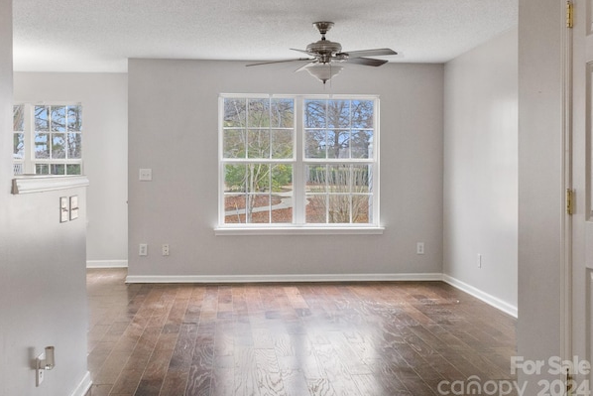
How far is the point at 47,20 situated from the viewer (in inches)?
194

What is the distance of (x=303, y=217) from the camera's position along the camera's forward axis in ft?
22.3

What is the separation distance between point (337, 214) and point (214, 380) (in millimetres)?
3749

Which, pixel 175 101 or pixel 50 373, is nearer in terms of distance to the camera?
pixel 50 373

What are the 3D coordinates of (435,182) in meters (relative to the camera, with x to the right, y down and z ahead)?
(1.62, -0.18, 6.84)

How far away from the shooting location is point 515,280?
5068 mm

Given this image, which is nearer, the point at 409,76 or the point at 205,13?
the point at 205,13

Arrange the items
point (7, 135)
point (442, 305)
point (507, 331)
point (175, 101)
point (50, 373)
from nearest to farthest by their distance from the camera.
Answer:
1. point (7, 135)
2. point (50, 373)
3. point (507, 331)
4. point (442, 305)
5. point (175, 101)

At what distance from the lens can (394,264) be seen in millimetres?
6800

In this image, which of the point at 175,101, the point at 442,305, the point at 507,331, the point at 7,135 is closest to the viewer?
the point at 7,135

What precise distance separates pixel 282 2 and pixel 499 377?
118 inches

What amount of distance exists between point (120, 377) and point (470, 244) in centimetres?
392

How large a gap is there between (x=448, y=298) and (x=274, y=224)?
2.12 meters

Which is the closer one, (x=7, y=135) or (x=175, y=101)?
(x=7, y=135)

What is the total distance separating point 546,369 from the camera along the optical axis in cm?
249

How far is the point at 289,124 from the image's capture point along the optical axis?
22.3 feet

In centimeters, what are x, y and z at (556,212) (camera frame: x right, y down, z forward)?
(108, 6, 242)

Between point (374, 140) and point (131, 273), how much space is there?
3156mm

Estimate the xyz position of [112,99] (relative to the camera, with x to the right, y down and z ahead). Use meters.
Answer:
(-2.35, -1.25, 7.50)

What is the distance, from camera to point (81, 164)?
7.51 metres

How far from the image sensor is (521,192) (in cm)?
274

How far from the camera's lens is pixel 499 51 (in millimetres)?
5331

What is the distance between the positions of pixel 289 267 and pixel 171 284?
1.33 metres
